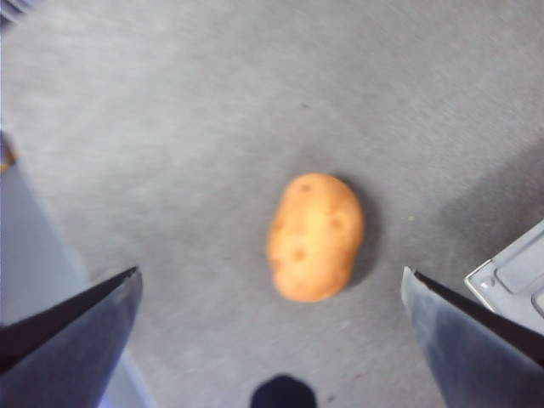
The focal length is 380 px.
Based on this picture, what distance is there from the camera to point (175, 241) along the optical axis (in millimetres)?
334

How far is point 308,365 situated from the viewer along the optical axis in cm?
28.3

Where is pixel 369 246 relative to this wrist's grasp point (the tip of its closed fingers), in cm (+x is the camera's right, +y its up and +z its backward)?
(6.9, -0.8, -15.7)

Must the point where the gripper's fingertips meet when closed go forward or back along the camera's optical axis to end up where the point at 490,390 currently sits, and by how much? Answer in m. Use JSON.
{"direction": "back", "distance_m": 0.043}

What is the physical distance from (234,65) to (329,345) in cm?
25.8

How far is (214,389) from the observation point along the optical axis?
0.297 meters

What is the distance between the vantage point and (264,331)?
29.7 cm

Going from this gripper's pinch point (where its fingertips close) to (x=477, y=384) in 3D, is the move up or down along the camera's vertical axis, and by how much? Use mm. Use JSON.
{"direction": "down", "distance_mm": 19}

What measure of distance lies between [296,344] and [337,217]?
0.350 feet

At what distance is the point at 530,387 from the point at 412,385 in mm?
206

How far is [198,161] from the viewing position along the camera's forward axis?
13.63 inches

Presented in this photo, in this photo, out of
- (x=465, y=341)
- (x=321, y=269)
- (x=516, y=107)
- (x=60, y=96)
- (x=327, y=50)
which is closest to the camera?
(x=465, y=341)

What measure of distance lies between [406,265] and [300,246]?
0.086 metres

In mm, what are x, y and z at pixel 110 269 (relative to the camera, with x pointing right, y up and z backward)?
(-151, -60, -345)

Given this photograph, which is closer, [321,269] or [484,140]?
[321,269]

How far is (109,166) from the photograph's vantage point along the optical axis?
0.371m

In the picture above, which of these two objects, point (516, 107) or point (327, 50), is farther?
point (327, 50)

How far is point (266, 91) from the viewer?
1.127ft

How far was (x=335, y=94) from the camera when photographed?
1.066ft

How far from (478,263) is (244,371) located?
0.619 ft

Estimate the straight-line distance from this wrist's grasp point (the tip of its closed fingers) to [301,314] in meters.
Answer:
0.171

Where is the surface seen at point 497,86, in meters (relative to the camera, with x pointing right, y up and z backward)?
(0.165, 0.088, -0.291)

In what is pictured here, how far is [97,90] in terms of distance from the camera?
1.303ft

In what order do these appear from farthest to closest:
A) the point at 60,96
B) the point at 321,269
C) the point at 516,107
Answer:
the point at 60,96
the point at 516,107
the point at 321,269

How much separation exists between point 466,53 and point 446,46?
0.016 meters

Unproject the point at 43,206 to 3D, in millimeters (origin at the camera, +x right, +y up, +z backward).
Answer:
(-232, -4, -380)
